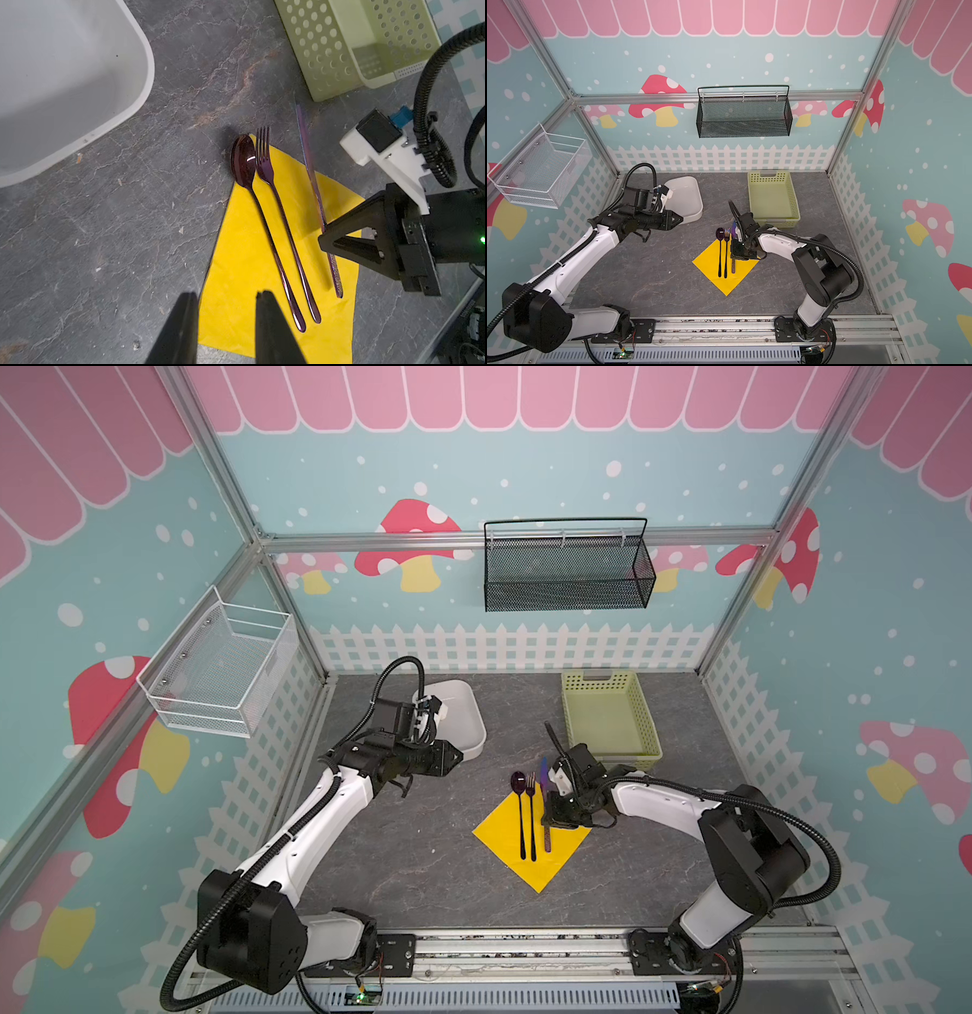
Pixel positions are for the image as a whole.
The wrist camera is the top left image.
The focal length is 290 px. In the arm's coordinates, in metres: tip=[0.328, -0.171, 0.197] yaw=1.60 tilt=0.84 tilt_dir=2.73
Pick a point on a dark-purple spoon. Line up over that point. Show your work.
Dark-purple spoon: pixel (243, 163)
Going straight down, the gripper lands at: (130, 262)
Gap right in the image ≈ 0.104 m
Gap up in the image ≈ 0.088 m
Image right, in the arm's axes = (cos(yaw), sin(yaw)) = (cos(1.60), sin(1.60)) = (-0.029, 1.000)
Image up, in the arm's axes = (-sin(yaw), cos(yaw)) = (-1.000, -0.029)
Move = gap right * image right + gap up * image up = 0.104 * (-0.029, 1.000) + 0.088 * (-1.000, -0.029) = (-0.091, 0.101) m
New position = tip + move = (0.328, -0.171) + (-0.091, 0.101) = (0.237, -0.070) m
Length of the move = sqrt((-0.091)^2 + 0.101^2) = 0.136 m
Lined up before moving (within 0.02 m)? 0.136 >= 0.02, so no
